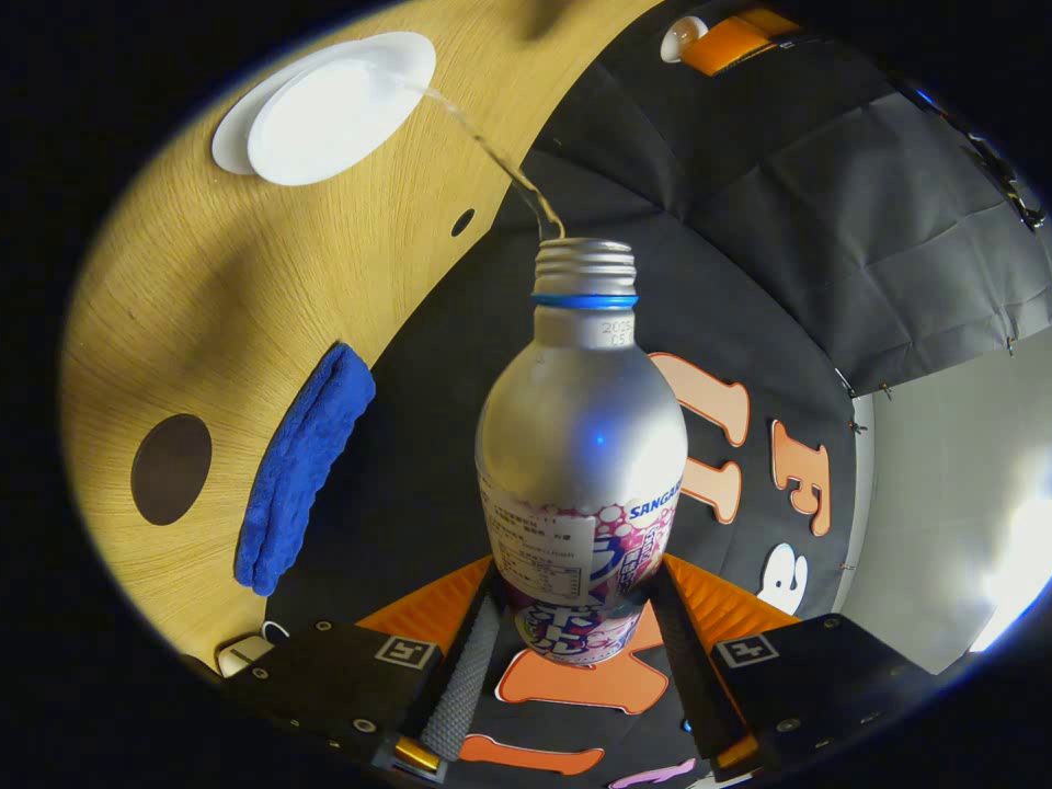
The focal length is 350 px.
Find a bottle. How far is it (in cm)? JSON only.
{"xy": [583, 434], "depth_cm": 7.4}
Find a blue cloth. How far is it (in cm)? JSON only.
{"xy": [339, 390], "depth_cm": 29.7}
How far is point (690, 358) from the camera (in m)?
0.64
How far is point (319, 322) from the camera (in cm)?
23.5
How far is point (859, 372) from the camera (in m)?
1.04
